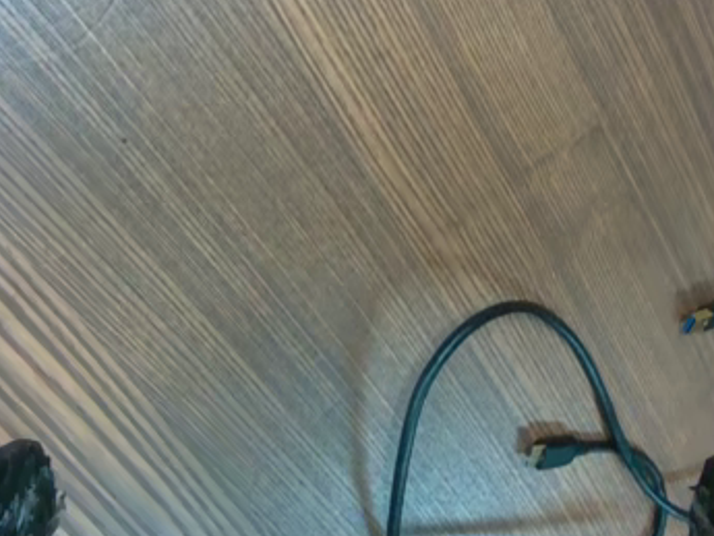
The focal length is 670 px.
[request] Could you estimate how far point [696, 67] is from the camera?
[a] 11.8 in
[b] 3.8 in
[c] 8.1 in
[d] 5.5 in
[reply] [a] 11.8 in
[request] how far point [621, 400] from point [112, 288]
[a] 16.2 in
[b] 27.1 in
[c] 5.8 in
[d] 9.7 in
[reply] [d] 9.7 in
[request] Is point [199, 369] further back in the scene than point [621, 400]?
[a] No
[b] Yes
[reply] [a] No
